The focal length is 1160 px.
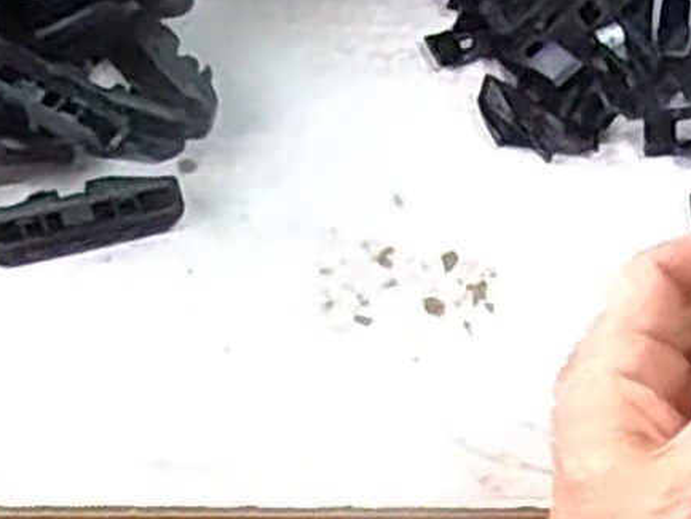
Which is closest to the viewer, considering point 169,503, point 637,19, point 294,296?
point 169,503

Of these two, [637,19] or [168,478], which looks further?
[637,19]

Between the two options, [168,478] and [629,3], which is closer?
[168,478]

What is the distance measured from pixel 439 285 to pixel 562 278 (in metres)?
0.045

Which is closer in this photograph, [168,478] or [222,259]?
[168,478]

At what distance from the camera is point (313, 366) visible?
1.323 feet

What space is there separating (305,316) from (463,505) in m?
0.089

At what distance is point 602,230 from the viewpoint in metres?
0.426

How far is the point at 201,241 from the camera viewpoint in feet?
1.416

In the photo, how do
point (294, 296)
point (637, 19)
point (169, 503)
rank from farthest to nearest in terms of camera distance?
point (637, 19) > point (294, 296) > point (169, 503)

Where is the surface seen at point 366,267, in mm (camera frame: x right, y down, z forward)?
(8, 3, 423)

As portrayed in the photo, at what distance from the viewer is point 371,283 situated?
41.9 centimetres

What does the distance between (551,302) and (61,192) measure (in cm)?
18.3

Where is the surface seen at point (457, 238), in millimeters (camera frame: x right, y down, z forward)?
(41, -8, 427)

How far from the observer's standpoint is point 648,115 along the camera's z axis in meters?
0.445

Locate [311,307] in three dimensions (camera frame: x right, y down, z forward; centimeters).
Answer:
(-1.2, 1.7, 41.6)

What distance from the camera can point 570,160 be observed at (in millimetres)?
446

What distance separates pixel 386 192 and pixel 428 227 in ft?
0.076

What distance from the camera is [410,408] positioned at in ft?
1.288

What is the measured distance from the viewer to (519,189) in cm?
43.9

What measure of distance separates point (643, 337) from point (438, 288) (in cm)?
10.7

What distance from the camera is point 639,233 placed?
424mm

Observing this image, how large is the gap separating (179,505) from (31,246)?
113 millimetres
